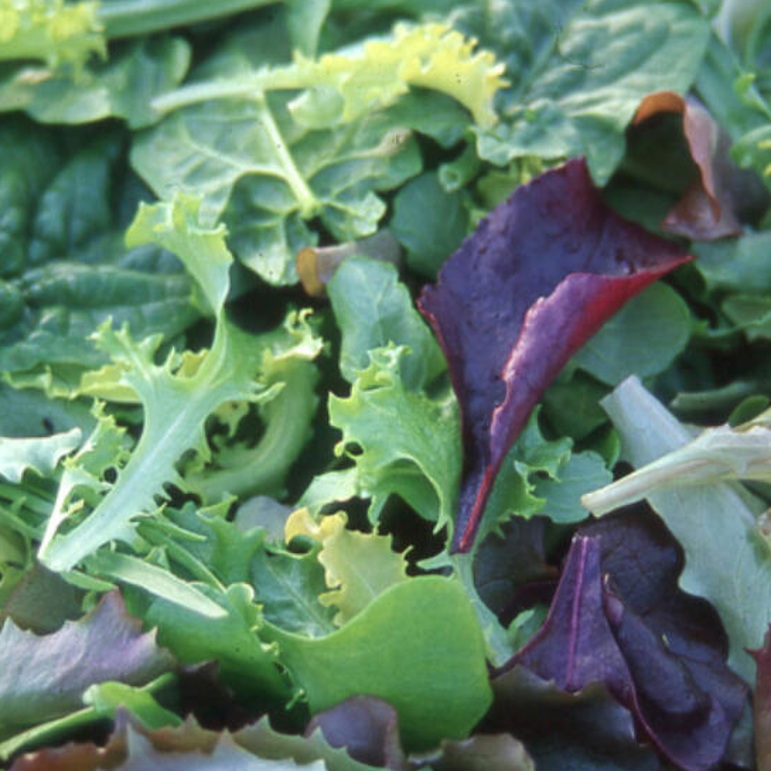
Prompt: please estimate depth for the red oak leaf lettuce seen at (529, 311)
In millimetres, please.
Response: roughly 322mm

